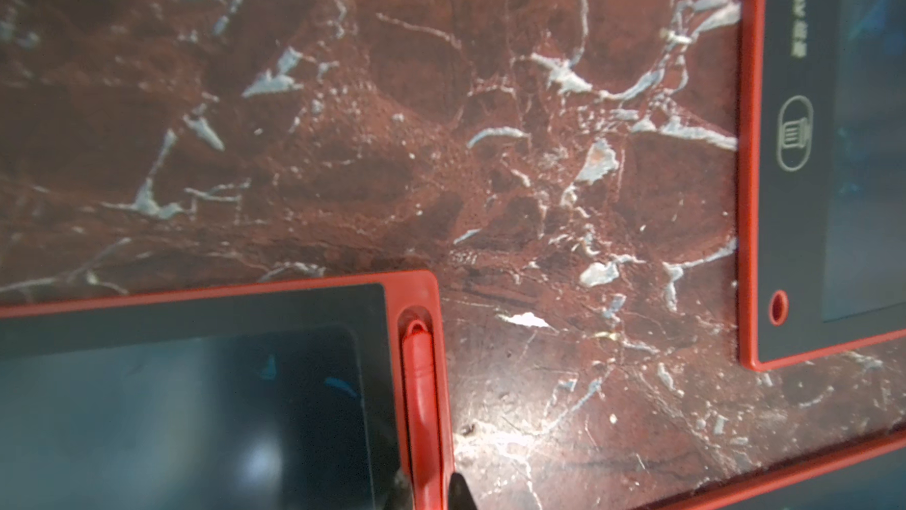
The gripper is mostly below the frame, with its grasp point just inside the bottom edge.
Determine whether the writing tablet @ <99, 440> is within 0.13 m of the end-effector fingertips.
Yes
